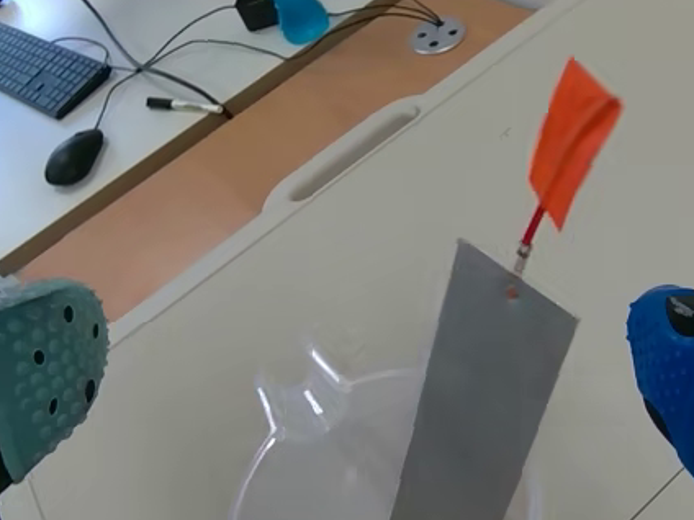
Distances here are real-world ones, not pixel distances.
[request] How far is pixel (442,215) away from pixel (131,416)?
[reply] I'd say 19.6cm.
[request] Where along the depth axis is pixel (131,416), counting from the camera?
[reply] Pixel (131,416) sits about 34.2cm away.
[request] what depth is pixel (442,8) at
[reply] 89.9cm.
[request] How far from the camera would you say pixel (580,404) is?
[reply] I'd say 26.2cm.
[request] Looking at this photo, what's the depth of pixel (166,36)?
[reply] Its depth is about 108.5cm.
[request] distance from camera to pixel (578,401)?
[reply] Roughly 26.3cm from the viewpoint.
